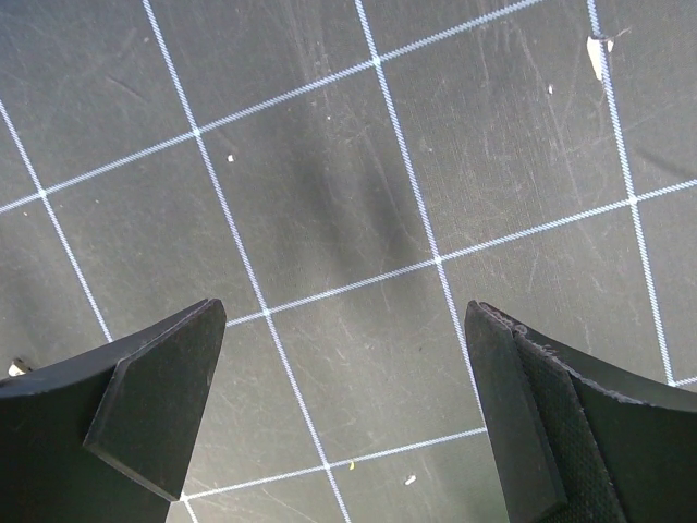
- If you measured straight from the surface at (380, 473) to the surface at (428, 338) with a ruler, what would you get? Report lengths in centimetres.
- about 9.7 centimetres
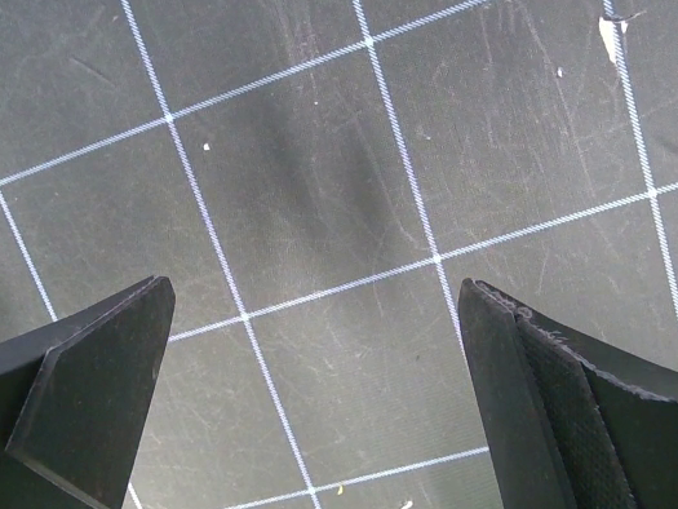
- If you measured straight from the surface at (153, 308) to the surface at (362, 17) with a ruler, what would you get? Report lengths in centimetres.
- about 16.7 centimetres
